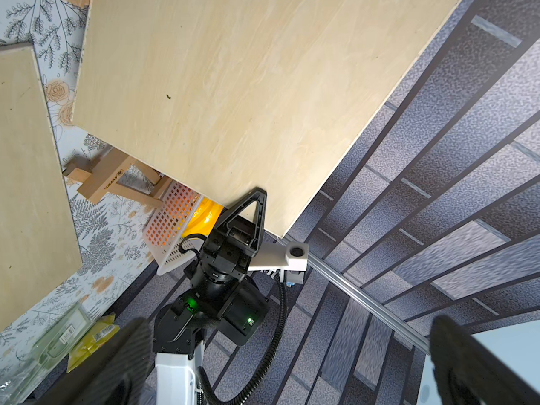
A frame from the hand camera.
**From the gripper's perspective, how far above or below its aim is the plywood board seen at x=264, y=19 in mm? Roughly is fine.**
That's 80 mm up, gripper frame.

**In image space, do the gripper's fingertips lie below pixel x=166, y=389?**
No.

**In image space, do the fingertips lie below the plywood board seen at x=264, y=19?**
Yes.

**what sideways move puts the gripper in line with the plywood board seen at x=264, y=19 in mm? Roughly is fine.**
21 mm left, more or less.

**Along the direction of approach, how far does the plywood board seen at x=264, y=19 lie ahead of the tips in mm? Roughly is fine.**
234 mm.

